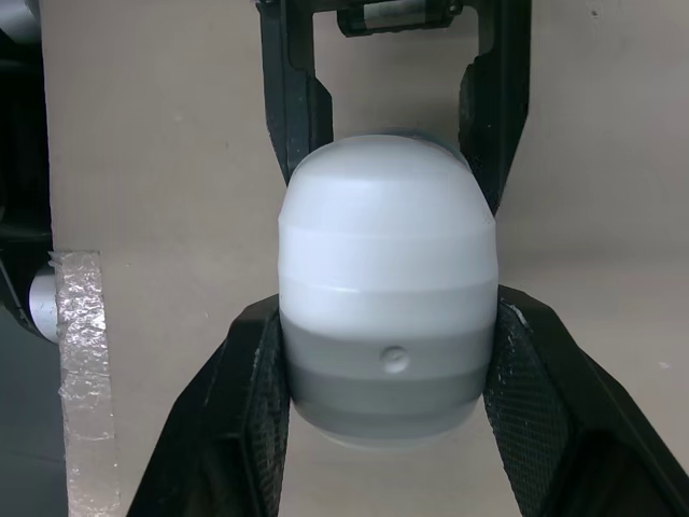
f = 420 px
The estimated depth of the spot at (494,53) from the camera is ten centimetres.
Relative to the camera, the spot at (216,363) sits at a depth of seven centimetres.
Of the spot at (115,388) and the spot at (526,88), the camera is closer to the spot at (526,88).
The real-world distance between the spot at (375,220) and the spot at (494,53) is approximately six centimetres.
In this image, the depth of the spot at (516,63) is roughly ten centimetres.
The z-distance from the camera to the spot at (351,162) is eight centimetres.
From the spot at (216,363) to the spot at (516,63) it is nine centimetres.
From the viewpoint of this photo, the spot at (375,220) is seven centimetres away.
